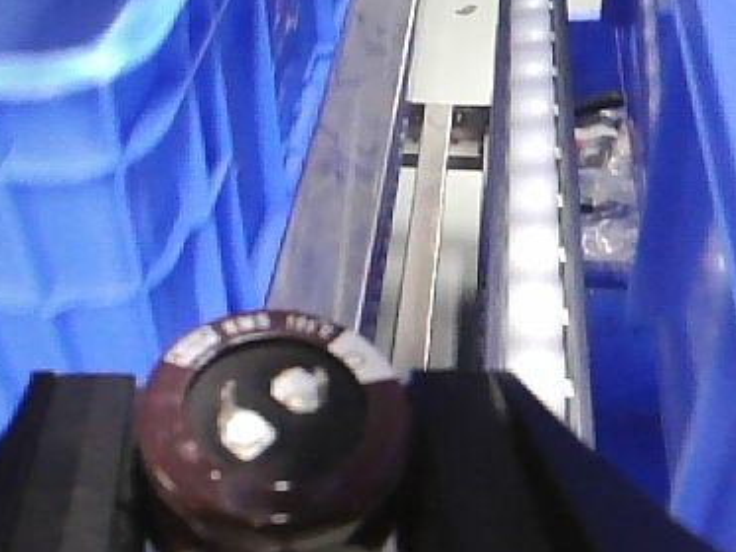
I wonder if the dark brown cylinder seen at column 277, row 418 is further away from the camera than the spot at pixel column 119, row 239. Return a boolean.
False
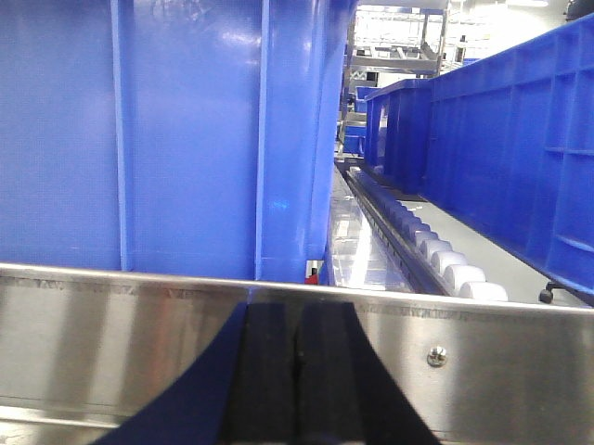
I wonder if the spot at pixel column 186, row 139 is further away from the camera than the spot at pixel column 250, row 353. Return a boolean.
True
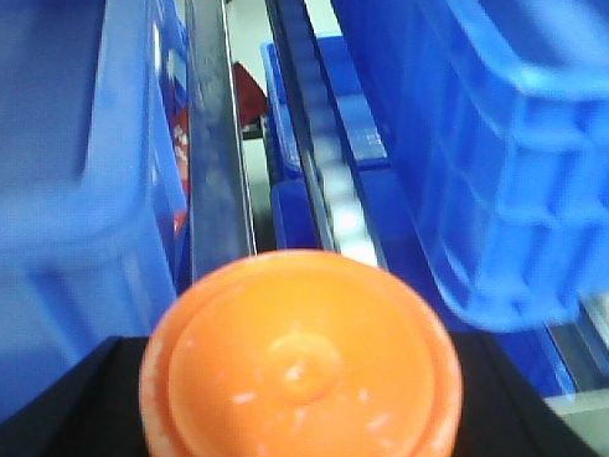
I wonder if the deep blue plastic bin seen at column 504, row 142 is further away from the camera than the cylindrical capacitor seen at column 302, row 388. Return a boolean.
True
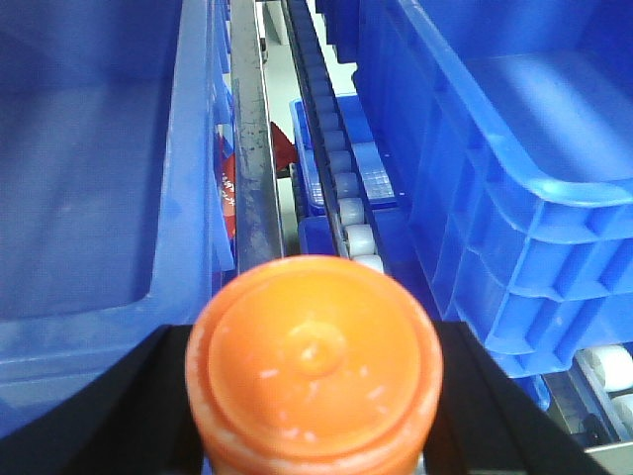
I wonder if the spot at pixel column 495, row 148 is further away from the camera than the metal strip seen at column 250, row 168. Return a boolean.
False
